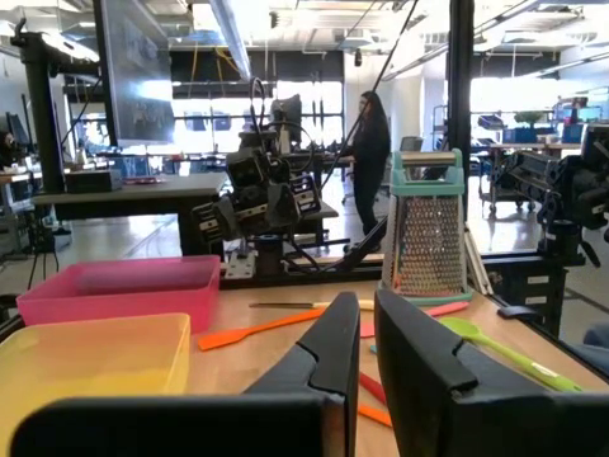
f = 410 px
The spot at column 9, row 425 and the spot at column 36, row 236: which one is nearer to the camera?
the spot at column 9, row 425

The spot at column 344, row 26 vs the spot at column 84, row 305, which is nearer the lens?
the spot at column 84, row 305

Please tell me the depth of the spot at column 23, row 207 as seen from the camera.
roughly 4.17m

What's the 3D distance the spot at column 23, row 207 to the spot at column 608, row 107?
roughly 6.40m

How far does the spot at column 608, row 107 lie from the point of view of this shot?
roughly 4.54m

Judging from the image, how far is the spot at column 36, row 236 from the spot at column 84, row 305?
roughly 4.00m

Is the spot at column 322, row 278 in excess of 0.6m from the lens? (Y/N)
Y

